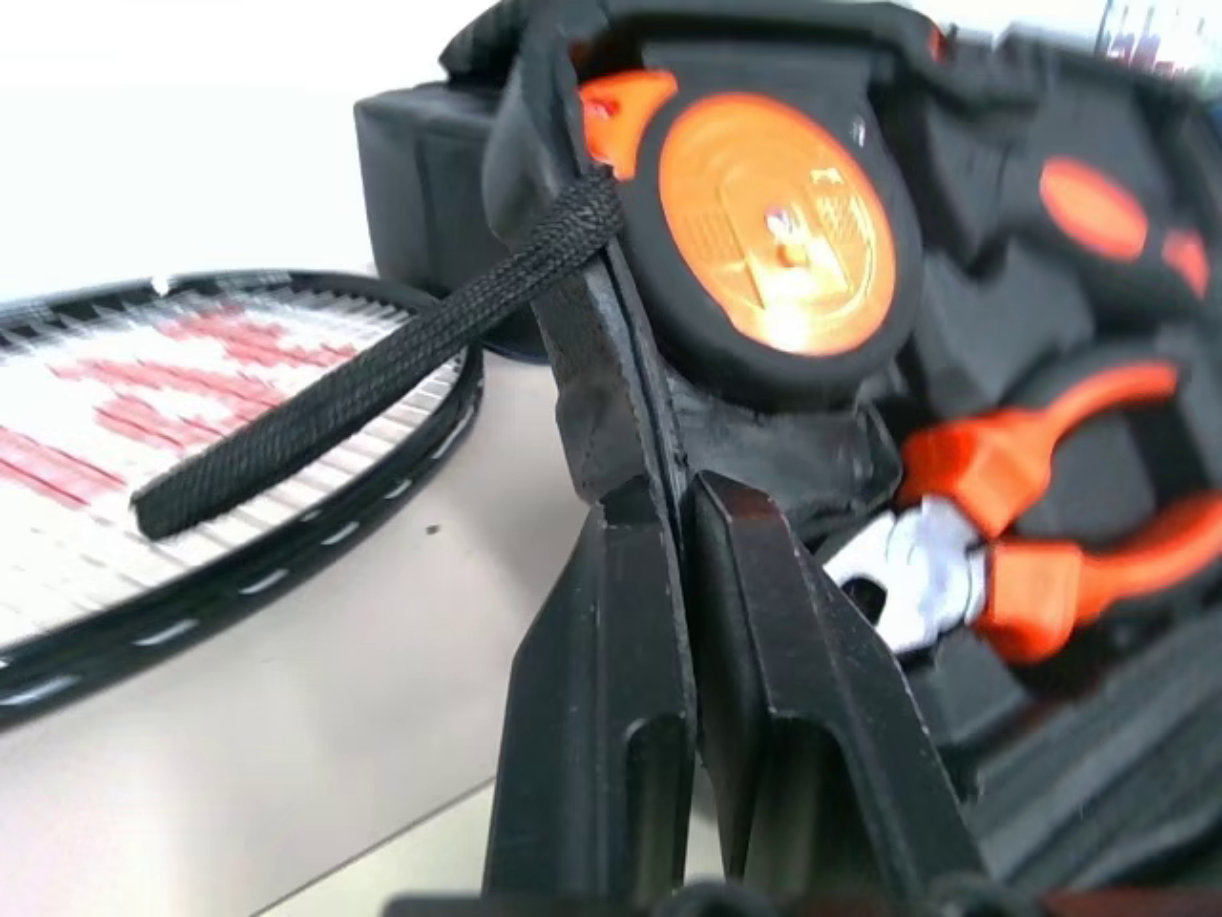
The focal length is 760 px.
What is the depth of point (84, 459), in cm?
26.2
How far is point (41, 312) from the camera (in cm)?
33.4
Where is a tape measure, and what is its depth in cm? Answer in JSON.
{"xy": [774, 237], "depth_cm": 11.5}
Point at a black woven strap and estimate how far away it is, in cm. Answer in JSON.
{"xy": [287, 438], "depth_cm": 8.6}
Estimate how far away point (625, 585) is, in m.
0.070
